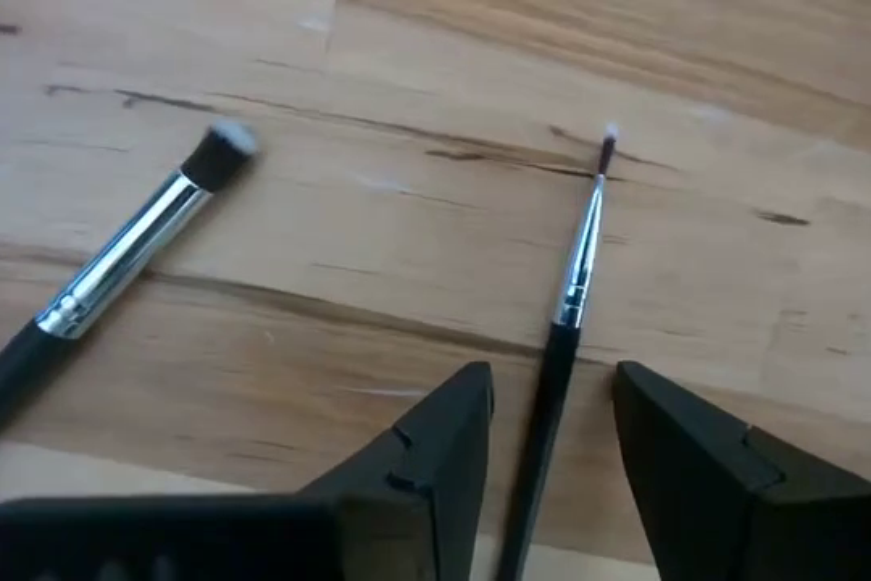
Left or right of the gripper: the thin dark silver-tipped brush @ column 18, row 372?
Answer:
The answer is left.
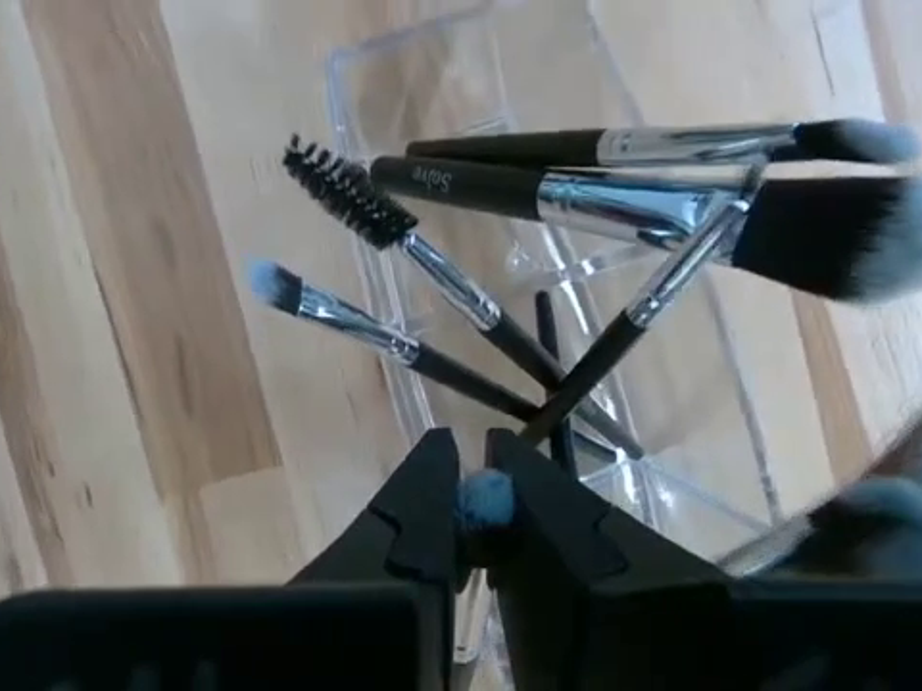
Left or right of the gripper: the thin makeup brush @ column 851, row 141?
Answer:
The answer is right.
